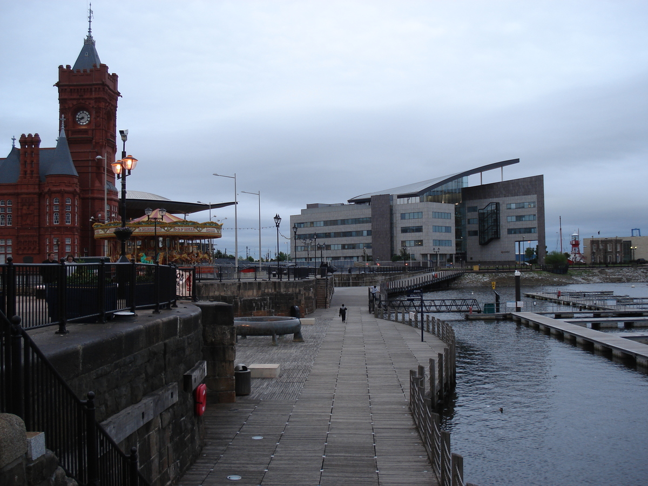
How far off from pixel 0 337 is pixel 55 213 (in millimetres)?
59850

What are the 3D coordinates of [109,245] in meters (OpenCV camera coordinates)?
(-20.25, 0.23, 52.53)

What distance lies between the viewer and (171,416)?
33.0 ft

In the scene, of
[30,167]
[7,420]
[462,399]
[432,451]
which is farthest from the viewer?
[30,167]

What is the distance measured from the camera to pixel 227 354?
50.4ft

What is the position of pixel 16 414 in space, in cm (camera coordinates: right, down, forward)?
(-269, 151, 488)

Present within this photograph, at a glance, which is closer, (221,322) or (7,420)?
(7,420)

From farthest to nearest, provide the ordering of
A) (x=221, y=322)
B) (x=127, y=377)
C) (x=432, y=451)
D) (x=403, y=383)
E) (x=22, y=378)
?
1. (x=403, y=383)
2. (x=221, y=322)
3. (x=432, y=451)
4. (x=127, y=377)
5. (x=22, y=378)

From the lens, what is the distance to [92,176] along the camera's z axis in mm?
64688

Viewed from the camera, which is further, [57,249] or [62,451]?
[57,249]

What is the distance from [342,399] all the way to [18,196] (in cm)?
5396

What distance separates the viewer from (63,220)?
194 feet

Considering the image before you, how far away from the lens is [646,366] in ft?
93.1

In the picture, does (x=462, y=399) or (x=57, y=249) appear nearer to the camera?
(x=462, y=399)

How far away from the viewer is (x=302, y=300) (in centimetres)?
4303

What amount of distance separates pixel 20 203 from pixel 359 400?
53997 millimetres

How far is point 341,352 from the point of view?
2548cm

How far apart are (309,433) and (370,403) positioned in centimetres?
313

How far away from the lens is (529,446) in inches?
692

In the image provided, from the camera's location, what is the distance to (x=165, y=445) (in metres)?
9.75

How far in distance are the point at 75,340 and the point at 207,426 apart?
8.08 meters

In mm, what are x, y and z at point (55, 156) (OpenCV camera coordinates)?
(-28965, -9363, 60156)

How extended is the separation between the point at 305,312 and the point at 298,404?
1139 inches
